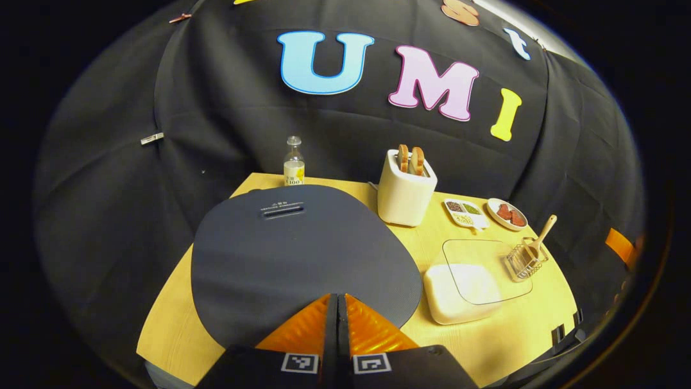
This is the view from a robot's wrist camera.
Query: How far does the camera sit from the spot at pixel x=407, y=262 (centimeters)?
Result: I'd say 18.6cm.
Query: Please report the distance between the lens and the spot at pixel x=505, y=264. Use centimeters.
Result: The spot at pixel x=505, y=264 sits about 39.5cm away.
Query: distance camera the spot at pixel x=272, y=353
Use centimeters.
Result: Maybe 6.0cm.
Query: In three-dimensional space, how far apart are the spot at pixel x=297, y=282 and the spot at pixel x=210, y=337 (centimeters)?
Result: roughly 24.9cm
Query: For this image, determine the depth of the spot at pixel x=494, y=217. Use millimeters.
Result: Roughly 624mm.
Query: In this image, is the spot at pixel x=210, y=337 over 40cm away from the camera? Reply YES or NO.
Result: NO
